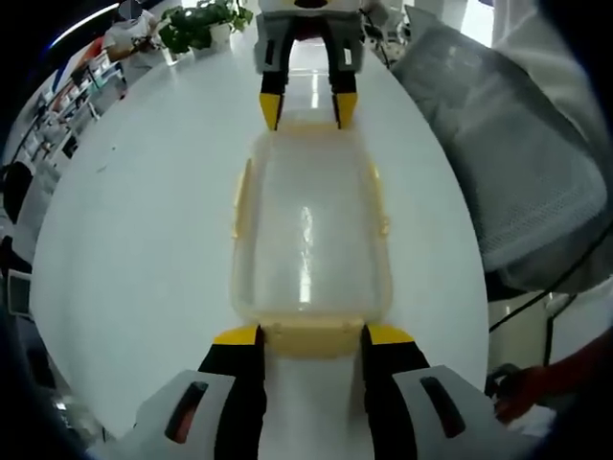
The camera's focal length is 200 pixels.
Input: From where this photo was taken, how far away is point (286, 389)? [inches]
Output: Maybe 4.4in.
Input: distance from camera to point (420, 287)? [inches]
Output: Its depth is about 5.5in.
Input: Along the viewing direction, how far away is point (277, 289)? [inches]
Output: Approximately 5.6in.
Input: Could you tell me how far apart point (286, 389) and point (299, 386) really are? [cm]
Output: ~0.9cm
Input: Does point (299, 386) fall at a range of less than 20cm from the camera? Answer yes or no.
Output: Yes
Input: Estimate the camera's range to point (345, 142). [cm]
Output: About 20.4cm.
